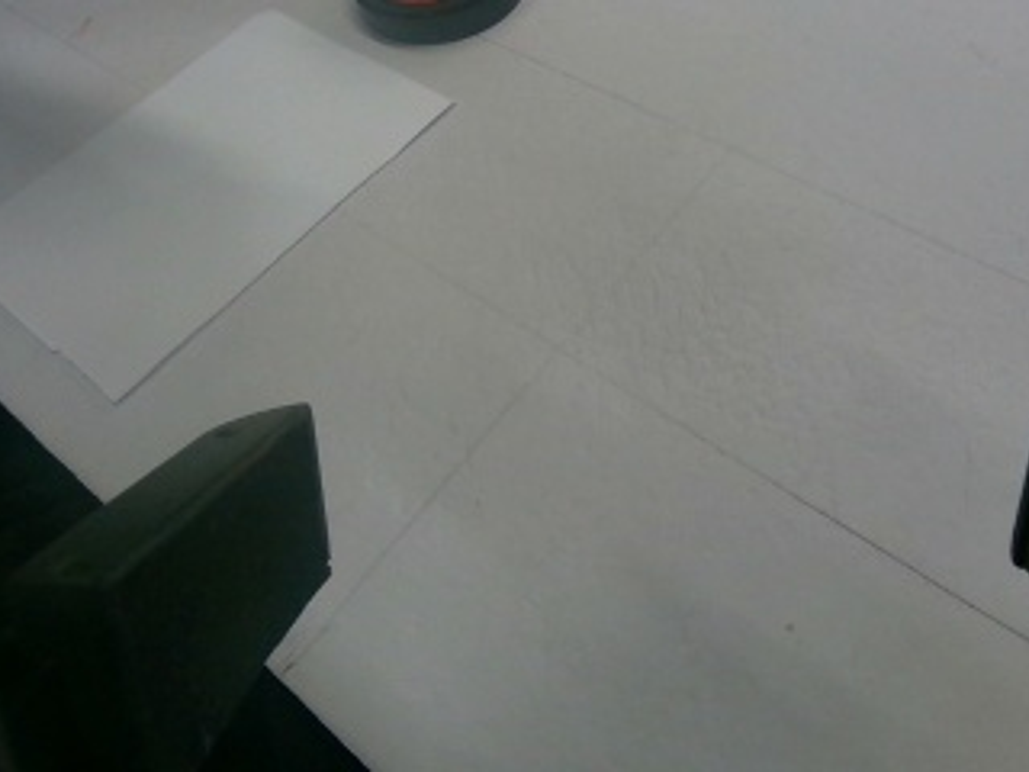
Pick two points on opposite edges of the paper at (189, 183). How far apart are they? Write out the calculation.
Physical size ≈ 14.5 cm
Opposite edges: (30, 326), (342, 48)
Size in the image = √((342 - 30)² + (326 - 48)²) = 418 px
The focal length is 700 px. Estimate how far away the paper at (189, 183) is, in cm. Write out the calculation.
Distance from the camera = focal length × physical size / size in the image = 700 × 14.5 / 418 = 24.3 cm
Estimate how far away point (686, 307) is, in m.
0.203
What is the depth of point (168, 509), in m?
0.064
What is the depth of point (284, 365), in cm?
20.5
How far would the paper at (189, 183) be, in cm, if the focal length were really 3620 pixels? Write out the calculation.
Distance from the camera = focal length × physical size / size in the image = 3620 × 14.5 / 418 = 125.6 cm
